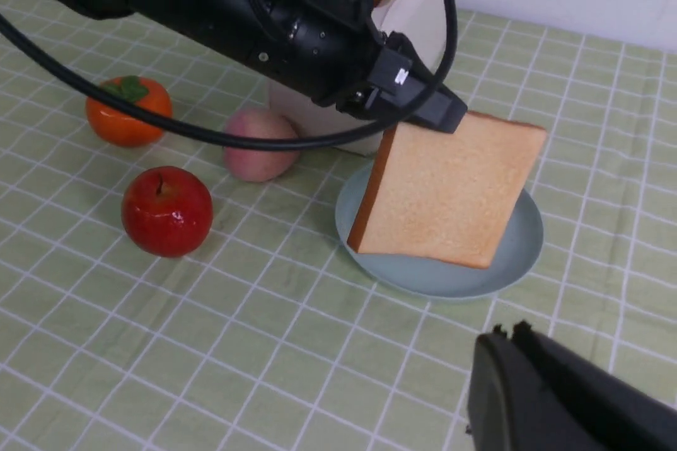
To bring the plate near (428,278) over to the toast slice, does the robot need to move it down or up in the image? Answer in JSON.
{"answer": "up"}
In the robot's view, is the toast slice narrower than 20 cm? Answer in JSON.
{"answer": true}
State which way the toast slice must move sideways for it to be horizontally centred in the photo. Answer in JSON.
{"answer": "left"}
